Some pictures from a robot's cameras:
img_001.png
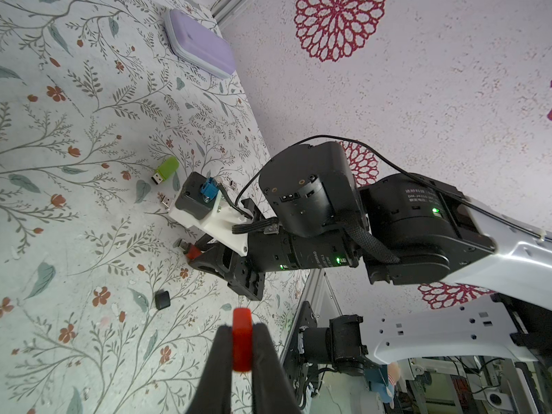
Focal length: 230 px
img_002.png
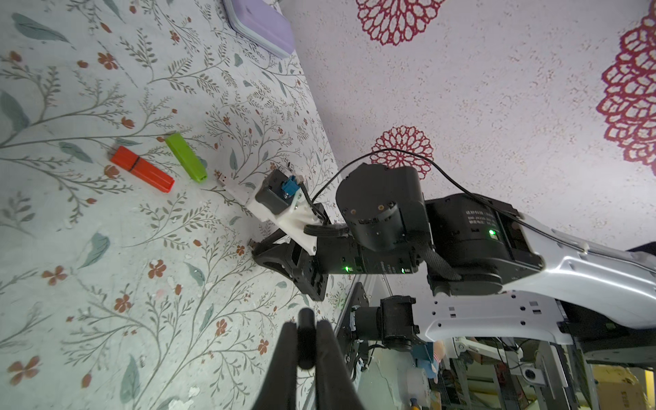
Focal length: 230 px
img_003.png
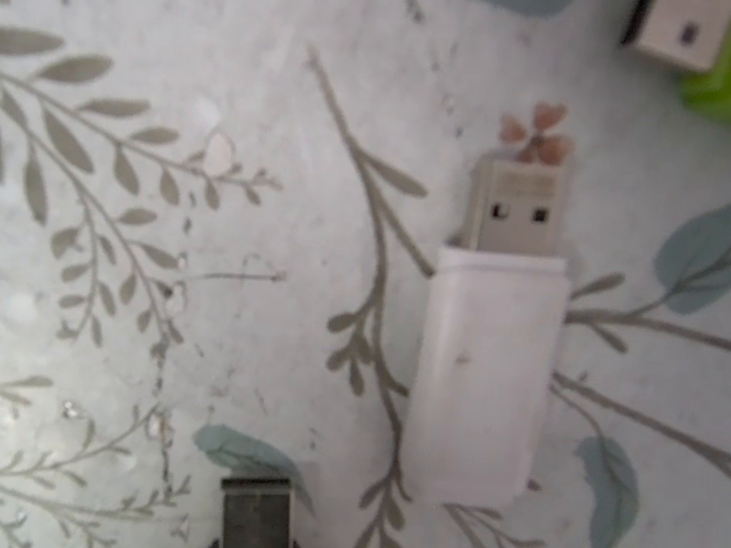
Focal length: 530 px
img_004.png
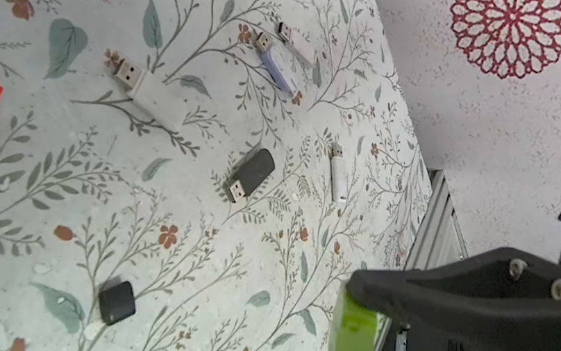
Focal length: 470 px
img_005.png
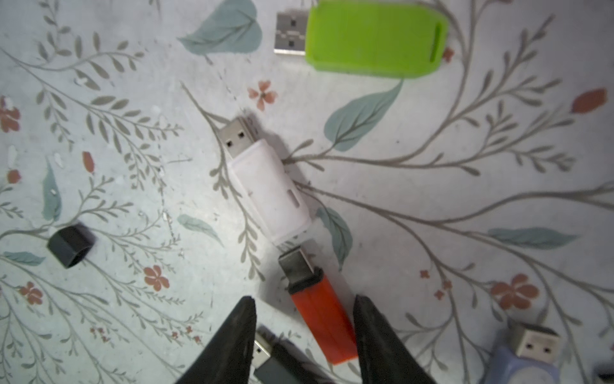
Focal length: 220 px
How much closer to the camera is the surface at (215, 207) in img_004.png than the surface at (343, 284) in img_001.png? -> 48.0 cm
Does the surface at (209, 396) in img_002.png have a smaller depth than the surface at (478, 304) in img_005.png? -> no
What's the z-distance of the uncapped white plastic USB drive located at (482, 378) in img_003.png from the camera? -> 8.3 cm
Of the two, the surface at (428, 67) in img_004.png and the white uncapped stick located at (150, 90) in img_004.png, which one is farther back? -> the surface at (428, 67) in img_004.png
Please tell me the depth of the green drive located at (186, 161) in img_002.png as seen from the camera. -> 26.6 cm
